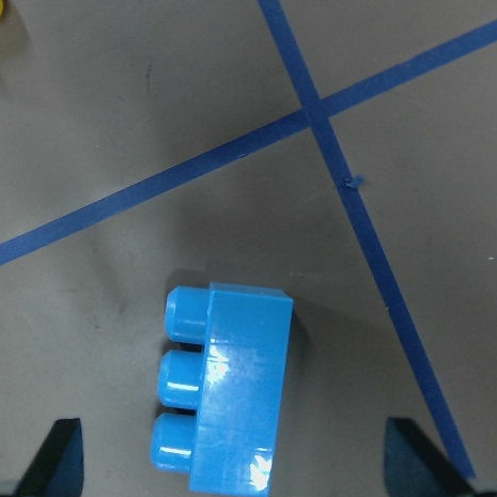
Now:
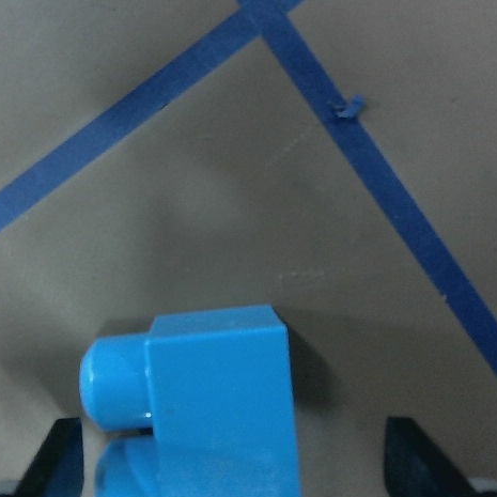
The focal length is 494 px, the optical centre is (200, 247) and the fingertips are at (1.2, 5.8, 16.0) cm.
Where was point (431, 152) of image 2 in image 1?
[397, 219]
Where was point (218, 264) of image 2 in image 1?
[255, 260]
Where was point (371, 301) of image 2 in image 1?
[343, 303]
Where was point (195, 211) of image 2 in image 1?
[247, 223]
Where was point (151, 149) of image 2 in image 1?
[229, 180]
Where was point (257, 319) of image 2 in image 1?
[275, 293]
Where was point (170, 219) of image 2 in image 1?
[231, 225]
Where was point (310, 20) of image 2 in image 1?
[342, 125]
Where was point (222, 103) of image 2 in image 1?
[279, 162]
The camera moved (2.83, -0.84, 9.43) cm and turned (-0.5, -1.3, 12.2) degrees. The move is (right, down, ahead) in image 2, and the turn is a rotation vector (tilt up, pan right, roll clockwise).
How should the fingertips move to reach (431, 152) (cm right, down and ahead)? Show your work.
In image 1: (397, 219)
Lens distortion: small
With the camera's turn undone = (397, 219) rotated by (0.5, 1.3, -12.2) degrees = (399, 172)
Disparity in x = 399 - 431 = -32 px
Pixels from centre = 399 - 200 = 199 px
Depth = (focal length * move right - pixels from centre * move ahead) / disparity = (494 * 2.83 - 199 * 9.43) / (-32) = (1398.02 - 1876.57) / (-32) = -478.55 / (-32) = 15.0 cm
Right of the camera = (x - centre x) * depth / focal length = (431 - 200) * 15.0 / 494 = 7.0 cm
Down from the camera = (y - centre y) * depth / focal length = (152 - 247) * 15.0 / 494 = -2.9 cm
From the fingertips = (right, down, depth) - fingertips = (7.0, -2.9, 15.0) - (1.2, 5.8, 16.0) = (5.8, -8.7, -1.0) cm
Between the fingers? no
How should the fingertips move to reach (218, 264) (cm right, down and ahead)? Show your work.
In image 1: (255, 260)
Lens distortion: small
With the camera's turn undone = (255, 260) rotated by (0.5, 1.3, -12.2) degrees = (267, 243)
Disparity in x = 267 - 218 = 49 px
Pixels from centre = 267 - 200 = 67 px
Depth = (focal length * move right - pixels from centre * move ahead) / disparity = (494 * 2.83 - 67 * 9.43) / 49 = (1398.02 - 631.81) / 49 = 766.21 / 49 = 15.6 cm
Right of the camera = (x - centre x) * depth / focal length = (218 - 200) * 15.6 / 494 = 0.6 cm
Down from the camera = (y - centre y) * depth / focal length = (264 - 247) * 15.6 / 494 = 0.5 cm
From the fingertips = (right, down, depth) - fingertips = (0.6, 0.5, 15.6) - (1.2, 5.8, 16.0) = (-0.6, -5.3, -0.4) cm
Between the fingers? no
